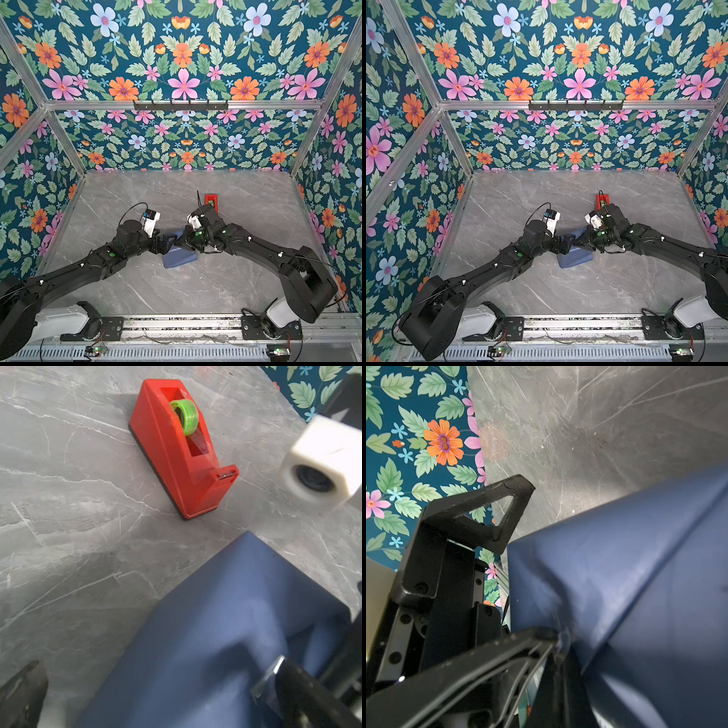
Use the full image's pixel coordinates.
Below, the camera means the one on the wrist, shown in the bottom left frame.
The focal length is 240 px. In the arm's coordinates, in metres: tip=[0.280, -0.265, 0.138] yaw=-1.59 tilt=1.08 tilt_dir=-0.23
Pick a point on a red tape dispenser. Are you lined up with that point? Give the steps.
Red tape dispenser: at (182, 449)
Going straight down, the gripper lands at: (158, 677)
Error right in the picture ≈ 0.049 m
Error up in the picture ≈ 0.217 m
Picture right, in the arm's axes = (cos(yaw), sin(yaw)) = (cos(-1.59), sin(-1.59)) = (-0.019, -1.000)
Picture up, in the arm's axes = (-sin(yaw), cos(yaw)) = (1.000, -0.019)
Move = error right × picture right + error up × picture up = 0.049 × (-0.019, -1.000) + 0.217 × (1.000, -0.019) = (0.216, -0.053) m
Goal = tip + move = (0.280, -0.265) + (0.216, -0.053) = (0.496, -0.318) m
Distance to move = √(0.216² + (-0.053)²) = 0.222 m
Lined up (within 0.02 m)? 0.222 ≥ 0.02, so no
